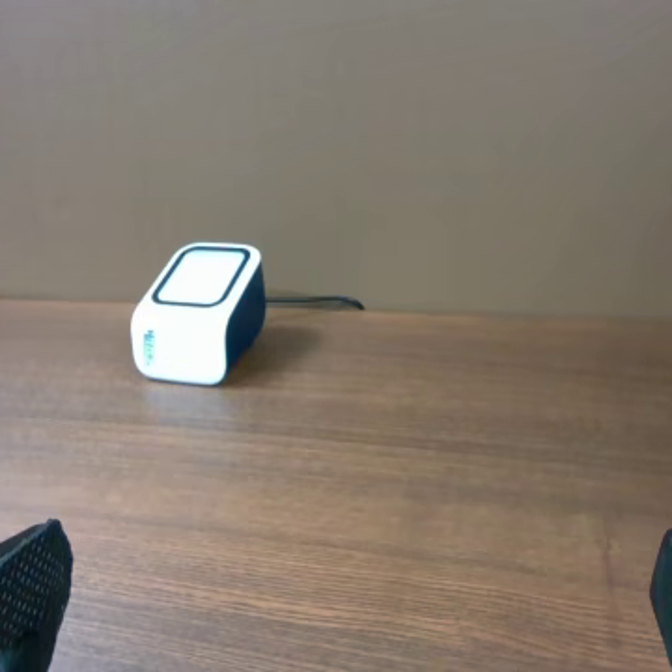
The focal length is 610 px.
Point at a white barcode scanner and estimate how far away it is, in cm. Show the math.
Location: (200, 310)
Endpoints: (133, 313), (264, 313)
Apparent span = 264 - 133 = 131 px
True span ≈ 11.2 cm
Distance = focal length × true span / apparent span = 610 × 11.2 / 131 = 52.2 cm
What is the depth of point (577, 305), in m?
0.601
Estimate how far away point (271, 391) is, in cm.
50.0
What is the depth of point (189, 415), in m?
0.473
